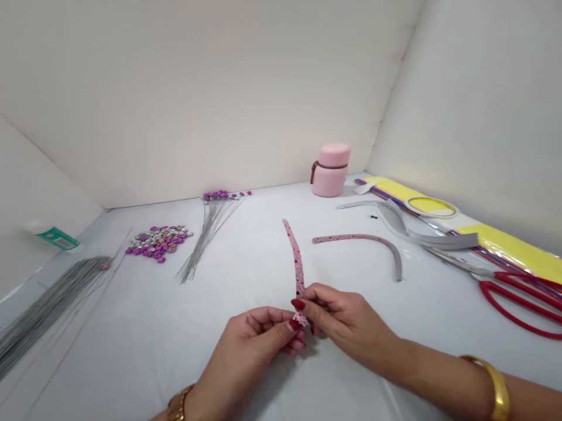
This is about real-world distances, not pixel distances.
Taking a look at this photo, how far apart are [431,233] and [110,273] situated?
0.598m

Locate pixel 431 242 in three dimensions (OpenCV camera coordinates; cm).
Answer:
(26.5, 7.7, 36.2)

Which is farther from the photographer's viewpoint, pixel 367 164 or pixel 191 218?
pixel 367 164

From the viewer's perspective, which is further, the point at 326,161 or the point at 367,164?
the point at 367,164

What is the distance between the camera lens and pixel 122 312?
0.233m

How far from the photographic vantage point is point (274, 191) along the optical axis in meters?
0.545

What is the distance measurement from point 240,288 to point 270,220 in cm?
19.7

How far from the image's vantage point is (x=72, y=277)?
0.275 metres

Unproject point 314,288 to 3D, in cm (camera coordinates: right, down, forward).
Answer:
(3.5, 11.4, 20.7)

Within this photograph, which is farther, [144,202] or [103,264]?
[144,202]

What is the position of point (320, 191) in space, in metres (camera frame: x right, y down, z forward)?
(0.101, -0.069, 0.504)

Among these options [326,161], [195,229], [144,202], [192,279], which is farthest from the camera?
[144,202]

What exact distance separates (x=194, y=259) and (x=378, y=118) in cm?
67.2

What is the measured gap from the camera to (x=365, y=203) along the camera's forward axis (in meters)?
0.472

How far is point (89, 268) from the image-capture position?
0.292 meters

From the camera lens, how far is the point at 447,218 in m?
0.408

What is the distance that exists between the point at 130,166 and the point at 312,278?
749 millimetres

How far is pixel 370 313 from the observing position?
0.627 ft

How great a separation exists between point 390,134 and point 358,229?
15.48 inches

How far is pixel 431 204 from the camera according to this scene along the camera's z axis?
45.3 cm

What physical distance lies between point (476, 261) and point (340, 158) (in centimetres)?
33.9

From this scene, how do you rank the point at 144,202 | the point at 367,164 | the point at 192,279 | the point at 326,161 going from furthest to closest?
1. the point at 367,164
2. the point at 144,202
3. the point at 326,161
4. the point at 192,279

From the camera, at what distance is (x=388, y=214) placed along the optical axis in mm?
432
